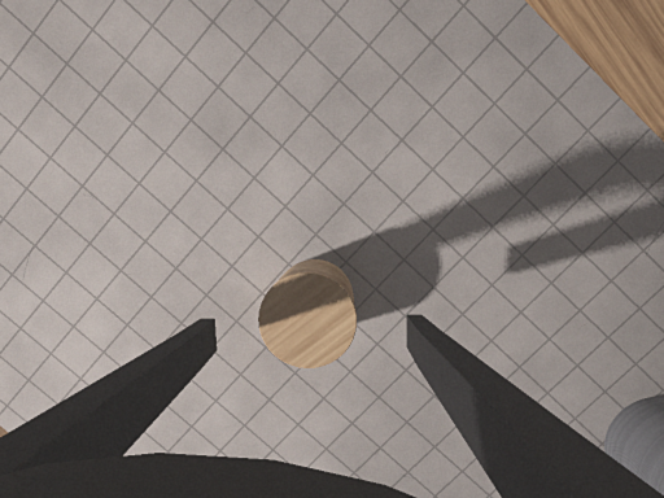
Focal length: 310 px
In terms of distance from the camera, by what margin does the surface at (66, 272) exceed the cylinder at (309, 315)?
A. 3 centimeters
B. 5 centimeters

B

depth from camera for the surface at (602, 117)
A. 24 centimeters
B. 17 centimeters

B

Tell me the distance from the viewpoint to the surface at (4, 315).
A. 29 centimeters
B. 44 centimeters
C. 19 centimeters

C

Please report the distance between the lens and the surface at (291, 40).
A. 32 centimeters
B. 61 centimeters
C. 17 centimeters

C

In the actual world, the surface at (66, 272) is how far from the cylinder at (309, 315)?
A. 7 centimeters
B. 3 centimeters
C. 16 centimeters
D. 2 centimeters

C

Tell me how far into the scene the surface at (374, 340) sits, measured from the camera.
A. 9 centimeters
B. 19 centimeters

B

